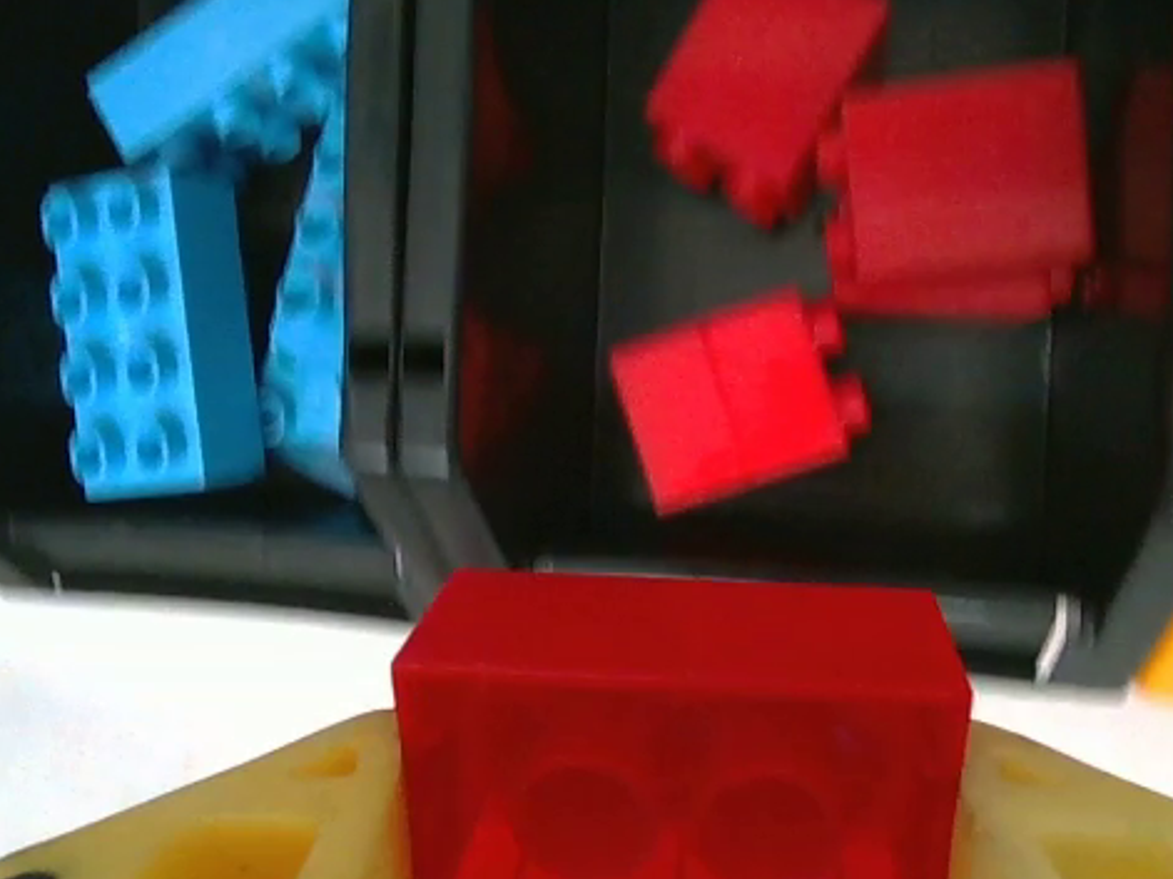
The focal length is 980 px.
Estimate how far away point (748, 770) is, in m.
0.079
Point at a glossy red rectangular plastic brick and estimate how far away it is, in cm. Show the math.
Location: (957, 173)
Edges: (841, 188), (1086, 161)
Apparent size = √((1086 - 841)² + (188 - 161)²) = 246 px
True size ≈ 4.0 cm
Depth = focal length × true size / apparent size = 980 × 4.0 / 246 = 15.9 cm
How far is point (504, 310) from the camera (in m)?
0.167
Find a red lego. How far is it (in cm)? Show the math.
Location: (686, 783)
Edges: (404, 758), (956, 800)
Apparent size = √((956 - 404)² + (800 - 758)²) = 554 px
True size ≈ 4.5 cm
Depth = focal length × true size / apparent size = 980 × 4.5 / 554 = 8.0 cm
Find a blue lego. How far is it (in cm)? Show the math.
Location: (150, 292)
Edges: (133, 170), (170, 491)
Apparent size = √((170 - 133)² + (491 - 170)²) = 323 px
True size ≈ 6.5 cm
Depth = focal length × true size / apparent size = 980 × 6.5 / 323 = 19.7 cm
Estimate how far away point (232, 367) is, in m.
0.206
